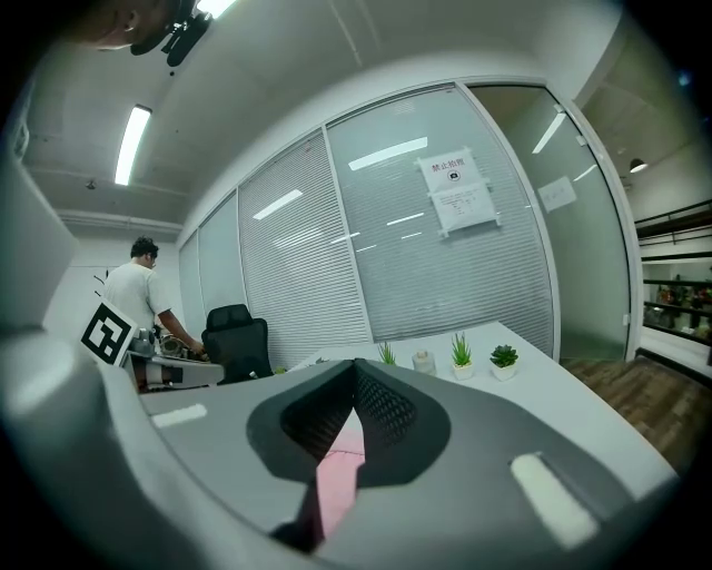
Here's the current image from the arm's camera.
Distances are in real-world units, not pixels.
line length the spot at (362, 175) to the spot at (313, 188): 37.1 centimeters
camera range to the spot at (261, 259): 130.0 centimeters
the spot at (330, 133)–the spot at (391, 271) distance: 115.4 centimeters
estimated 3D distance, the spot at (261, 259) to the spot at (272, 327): 57.2 centimeters
